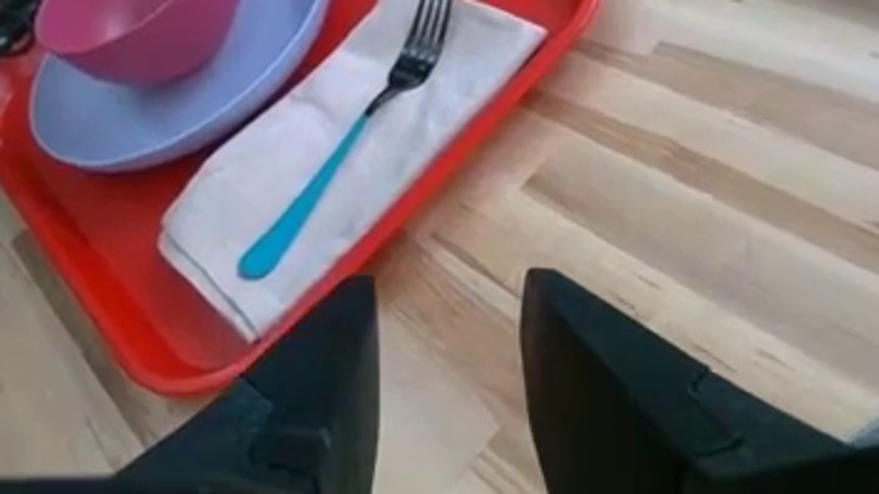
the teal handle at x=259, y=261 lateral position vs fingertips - 72 millimetres to the left.
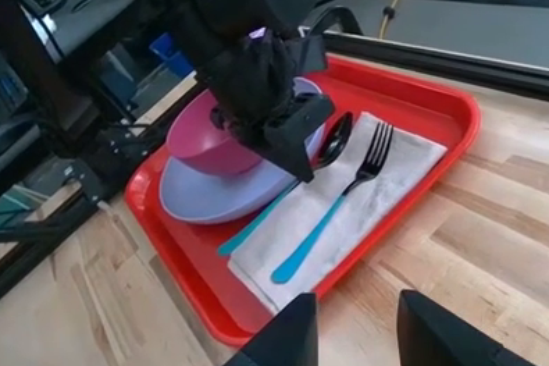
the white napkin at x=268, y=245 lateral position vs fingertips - 59 millimetres to the left.
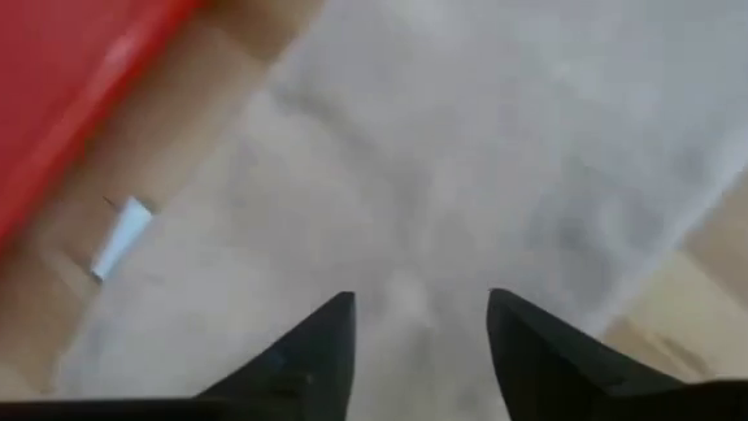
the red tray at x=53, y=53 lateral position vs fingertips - 116 millimetres to the left.
